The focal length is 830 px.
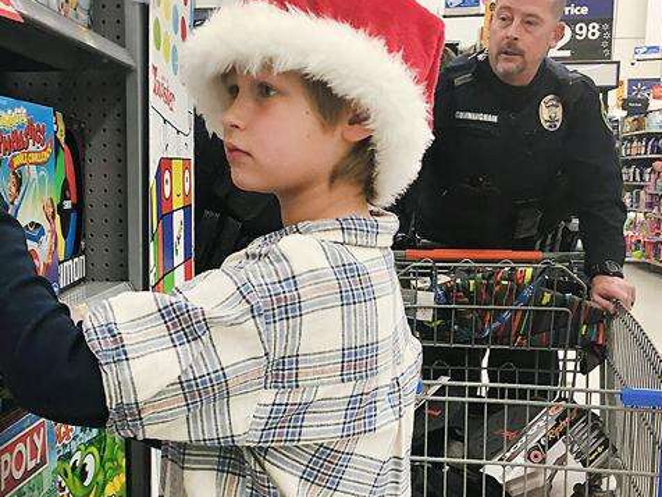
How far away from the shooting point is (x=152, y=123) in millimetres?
1721

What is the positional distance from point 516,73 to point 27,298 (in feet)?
6.58

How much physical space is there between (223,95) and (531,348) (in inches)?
47.6

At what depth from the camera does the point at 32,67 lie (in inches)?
68.5

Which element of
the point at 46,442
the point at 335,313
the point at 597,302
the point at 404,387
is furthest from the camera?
the point at 597,302

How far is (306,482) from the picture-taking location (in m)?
1.01

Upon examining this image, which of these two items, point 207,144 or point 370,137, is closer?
point 370,137

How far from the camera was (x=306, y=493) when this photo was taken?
3.33 ft

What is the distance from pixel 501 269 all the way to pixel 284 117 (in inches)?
45.9

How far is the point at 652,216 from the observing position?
1208 cm

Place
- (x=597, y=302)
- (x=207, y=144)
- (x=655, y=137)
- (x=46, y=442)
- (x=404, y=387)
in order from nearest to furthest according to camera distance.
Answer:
(x=404, y=387) → (x=46, y=442) → (x=597, y=302) → (x=207, y=144) → (x=655, y=137)

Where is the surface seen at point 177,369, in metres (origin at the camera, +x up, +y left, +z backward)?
(-0.13, 0.17, -0.88)

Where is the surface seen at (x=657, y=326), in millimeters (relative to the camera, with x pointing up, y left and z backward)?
(-688, -2830, -7547)

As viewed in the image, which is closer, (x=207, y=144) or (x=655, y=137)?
(x=207, y=144)

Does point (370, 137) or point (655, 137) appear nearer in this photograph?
point (370, 137)

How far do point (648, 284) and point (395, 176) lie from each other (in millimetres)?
10178

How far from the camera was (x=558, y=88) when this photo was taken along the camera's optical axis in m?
2.64

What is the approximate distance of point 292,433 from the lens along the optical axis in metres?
0.98

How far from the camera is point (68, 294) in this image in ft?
5.15

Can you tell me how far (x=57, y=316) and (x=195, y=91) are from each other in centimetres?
48

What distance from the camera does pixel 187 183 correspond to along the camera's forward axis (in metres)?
2.05

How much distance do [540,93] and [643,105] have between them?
391 inches

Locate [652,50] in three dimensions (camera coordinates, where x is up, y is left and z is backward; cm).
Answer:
(243, -395, -1081)
